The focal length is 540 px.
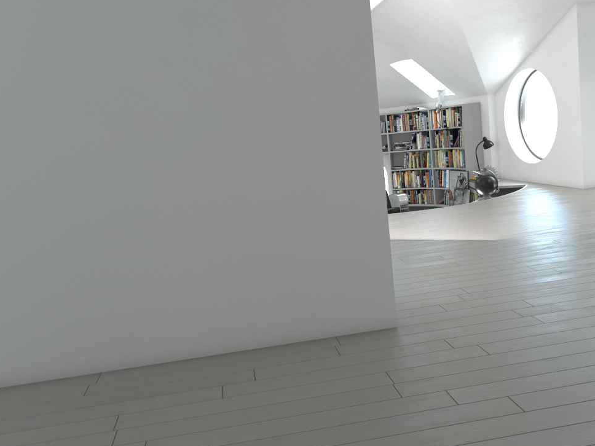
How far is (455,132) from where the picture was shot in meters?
10.2

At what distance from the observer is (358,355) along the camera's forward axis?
2833 mm

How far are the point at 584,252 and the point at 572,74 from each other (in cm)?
402

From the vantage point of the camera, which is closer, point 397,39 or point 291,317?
point 291,317

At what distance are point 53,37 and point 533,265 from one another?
3535 millimetres

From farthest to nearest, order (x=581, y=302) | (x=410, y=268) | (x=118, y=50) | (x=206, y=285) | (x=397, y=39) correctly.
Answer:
1. (x=397, y=39)
2. (x=410, y=268)
3. (x=581, y=302)
4. (x=206, y=285)
5. (x=118, y=50)

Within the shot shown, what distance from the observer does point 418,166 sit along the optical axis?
10.9 meters

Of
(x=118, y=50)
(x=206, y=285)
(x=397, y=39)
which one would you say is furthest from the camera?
(x=397, y=39)

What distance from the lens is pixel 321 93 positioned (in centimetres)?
290

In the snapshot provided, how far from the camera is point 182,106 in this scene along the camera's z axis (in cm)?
281

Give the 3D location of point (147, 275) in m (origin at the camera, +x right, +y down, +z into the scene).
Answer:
(-0.80, 0.28, 2.91)

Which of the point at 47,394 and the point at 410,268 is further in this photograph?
the point at 410,268

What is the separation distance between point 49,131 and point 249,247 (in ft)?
3.89

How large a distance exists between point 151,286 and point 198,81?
3.66 feet

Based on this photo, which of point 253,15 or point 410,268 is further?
point 410,268

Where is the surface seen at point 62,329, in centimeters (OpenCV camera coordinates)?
(-124, 56, 289)

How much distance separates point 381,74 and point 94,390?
8766 mm

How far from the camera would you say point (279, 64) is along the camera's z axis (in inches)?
112

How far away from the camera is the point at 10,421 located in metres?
2.51

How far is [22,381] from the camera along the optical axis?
9.52 ft

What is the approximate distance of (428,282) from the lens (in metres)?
3.96

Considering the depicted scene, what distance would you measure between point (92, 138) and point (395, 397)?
1929mm

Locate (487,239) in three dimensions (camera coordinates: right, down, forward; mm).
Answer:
(1755, 155, 5074)
